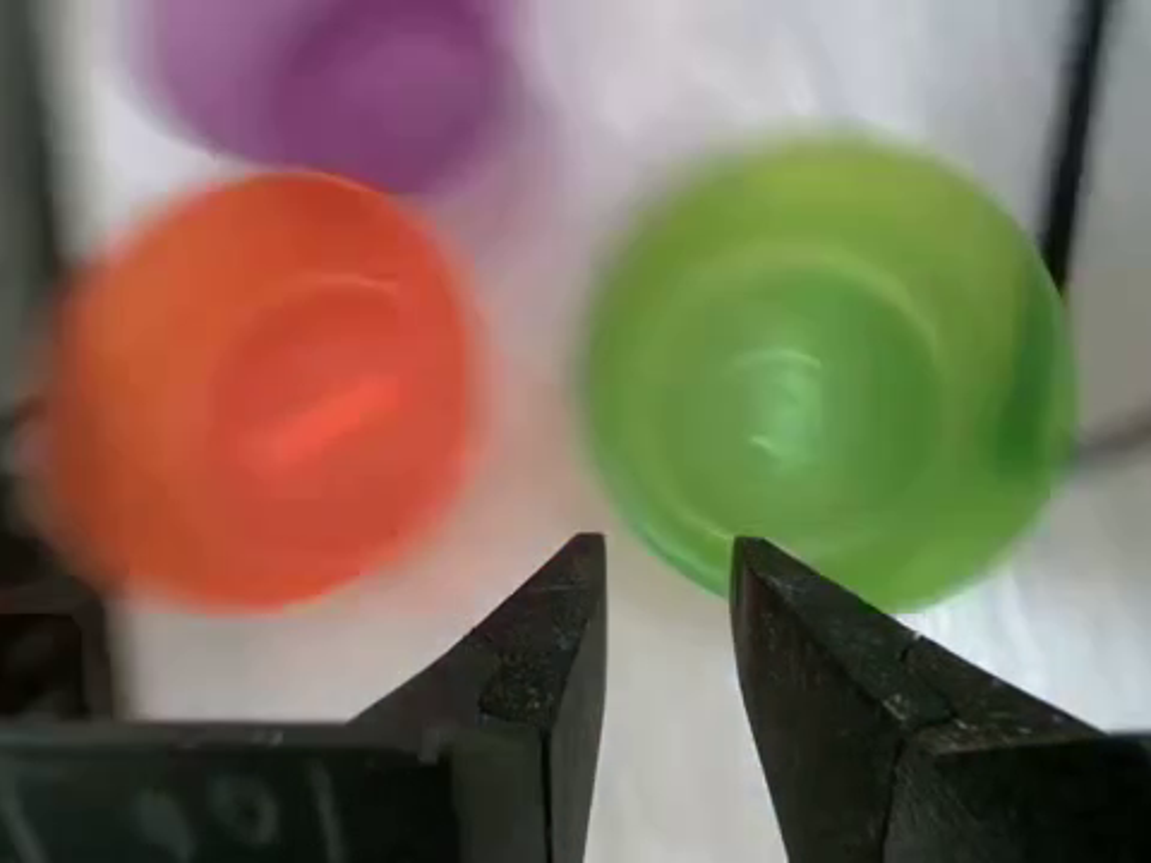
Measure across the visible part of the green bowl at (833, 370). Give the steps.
Actual size ~ 14.1 cm
Opposite edges: (587, 343), (1071, 394)
Size in the image = sqrt((1071 - 587)**2 + (394 - 343)**2) = 487 px
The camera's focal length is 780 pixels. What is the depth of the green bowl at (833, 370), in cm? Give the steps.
Depth = focal length * actual size / size in the image = 780 * 14.1 / 487 = 22.6 cm
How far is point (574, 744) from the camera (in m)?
0.07
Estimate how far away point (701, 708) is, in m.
0.22
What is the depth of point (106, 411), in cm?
23.8
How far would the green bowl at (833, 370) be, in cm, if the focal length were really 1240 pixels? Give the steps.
Depth = focal length * actual size / size in the image = 1240 * 14.1 / 487 = 35.9 cm
